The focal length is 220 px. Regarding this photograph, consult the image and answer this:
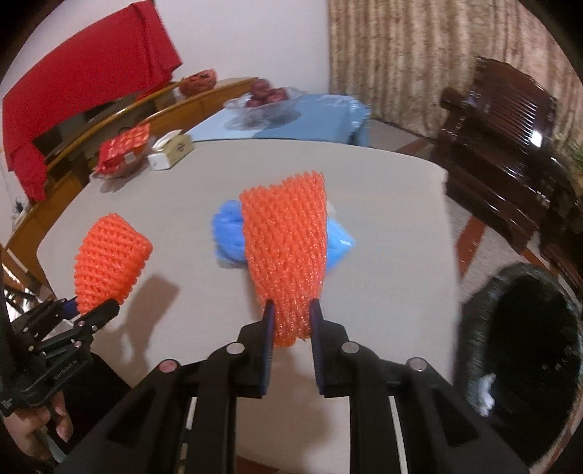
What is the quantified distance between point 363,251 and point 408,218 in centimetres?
11.2

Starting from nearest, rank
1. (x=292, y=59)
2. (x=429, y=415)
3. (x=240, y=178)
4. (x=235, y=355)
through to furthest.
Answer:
1. (x=429, y=415)
2. (x=235, y=355)
3. (x=240, y=178)
4. (x=292, y=59)

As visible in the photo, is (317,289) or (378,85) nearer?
(317,289)

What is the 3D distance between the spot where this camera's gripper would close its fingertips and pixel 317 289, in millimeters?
21

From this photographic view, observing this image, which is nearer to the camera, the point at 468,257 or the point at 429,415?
the point at 429,415

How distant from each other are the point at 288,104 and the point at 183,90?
3.357ft

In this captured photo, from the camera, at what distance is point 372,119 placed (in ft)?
6.48

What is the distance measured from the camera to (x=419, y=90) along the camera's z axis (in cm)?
140.7

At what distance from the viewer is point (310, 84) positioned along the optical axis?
1.93 metres

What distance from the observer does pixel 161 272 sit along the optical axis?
311 mm

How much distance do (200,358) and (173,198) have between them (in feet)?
1.18

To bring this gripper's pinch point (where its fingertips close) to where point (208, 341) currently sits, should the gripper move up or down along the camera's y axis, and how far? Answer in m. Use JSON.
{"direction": "down", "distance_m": 0.075}

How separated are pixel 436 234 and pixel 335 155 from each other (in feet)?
0.94

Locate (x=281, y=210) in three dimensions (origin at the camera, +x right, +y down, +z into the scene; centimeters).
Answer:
(-0.8, -3.0, 17.6)

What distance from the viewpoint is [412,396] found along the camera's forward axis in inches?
2.16

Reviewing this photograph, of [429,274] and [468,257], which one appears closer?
[429,274]

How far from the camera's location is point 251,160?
1.620 ft

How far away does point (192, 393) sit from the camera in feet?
0.22

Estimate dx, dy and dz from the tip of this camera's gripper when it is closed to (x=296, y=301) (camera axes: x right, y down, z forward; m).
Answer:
(0.002, -0.004, 0.005)

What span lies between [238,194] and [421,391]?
0.41 metres

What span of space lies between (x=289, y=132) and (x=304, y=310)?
0.58 m

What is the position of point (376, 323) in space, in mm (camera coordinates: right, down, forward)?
(98, 86, 234)

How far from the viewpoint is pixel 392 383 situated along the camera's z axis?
6.3cm

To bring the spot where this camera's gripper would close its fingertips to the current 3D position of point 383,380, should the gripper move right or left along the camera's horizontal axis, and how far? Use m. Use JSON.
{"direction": "right", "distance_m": 0.029}

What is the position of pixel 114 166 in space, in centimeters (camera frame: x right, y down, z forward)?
(-51.8, -23.8, 46.9)

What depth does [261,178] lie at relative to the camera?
43.6 cm

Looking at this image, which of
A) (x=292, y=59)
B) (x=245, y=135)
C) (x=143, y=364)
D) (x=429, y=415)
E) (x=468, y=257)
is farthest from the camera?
(x=292, y=59)
